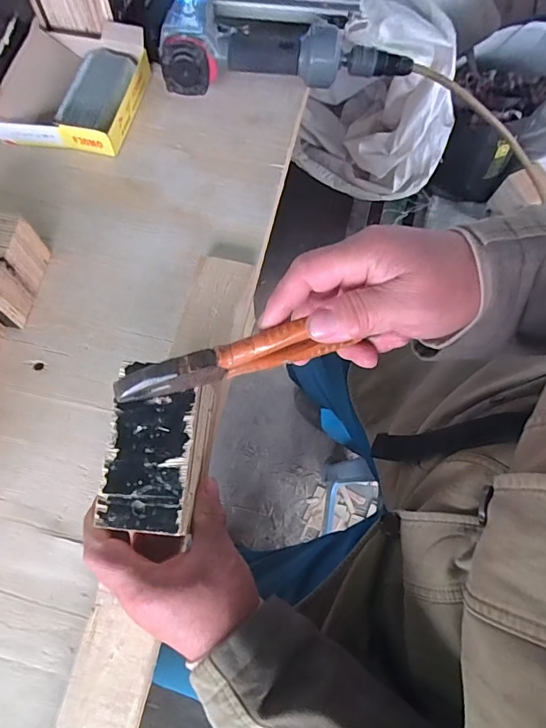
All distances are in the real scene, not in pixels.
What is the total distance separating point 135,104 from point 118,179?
9.4 centimetres

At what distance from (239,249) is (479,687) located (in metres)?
0.424

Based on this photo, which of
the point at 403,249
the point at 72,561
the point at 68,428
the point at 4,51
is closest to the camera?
the point at 403,249

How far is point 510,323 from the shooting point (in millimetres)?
290

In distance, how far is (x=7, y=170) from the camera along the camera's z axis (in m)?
0.525

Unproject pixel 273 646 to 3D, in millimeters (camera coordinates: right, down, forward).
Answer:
(0, 188, 272)

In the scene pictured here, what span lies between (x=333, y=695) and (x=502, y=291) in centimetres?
27.1

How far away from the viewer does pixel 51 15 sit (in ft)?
1.845

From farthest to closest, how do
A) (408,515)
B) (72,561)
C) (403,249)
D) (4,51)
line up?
(4,51) > (72,561) > (408,515) > (403,249)

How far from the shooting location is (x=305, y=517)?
991mm

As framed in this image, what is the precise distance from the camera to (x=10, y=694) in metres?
0.331

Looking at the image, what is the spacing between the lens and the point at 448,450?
0.361 metres

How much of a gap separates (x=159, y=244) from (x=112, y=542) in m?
0.321

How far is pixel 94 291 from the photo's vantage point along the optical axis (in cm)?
46.9

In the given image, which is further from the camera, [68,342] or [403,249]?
[68,342]

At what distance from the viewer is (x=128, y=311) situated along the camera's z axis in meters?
0.462

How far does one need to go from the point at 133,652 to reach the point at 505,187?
3.842 ft

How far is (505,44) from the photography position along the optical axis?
1.053 m

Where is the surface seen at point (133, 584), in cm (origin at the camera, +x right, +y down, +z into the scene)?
(-9.2, 14.7, 27.2)

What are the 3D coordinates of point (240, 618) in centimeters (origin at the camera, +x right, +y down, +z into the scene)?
(-2.2, 17.1, 27.5)

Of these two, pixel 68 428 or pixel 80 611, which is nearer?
pixel 80 611

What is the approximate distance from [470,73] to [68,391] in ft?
3.571

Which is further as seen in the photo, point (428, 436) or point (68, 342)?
point (68, 342)
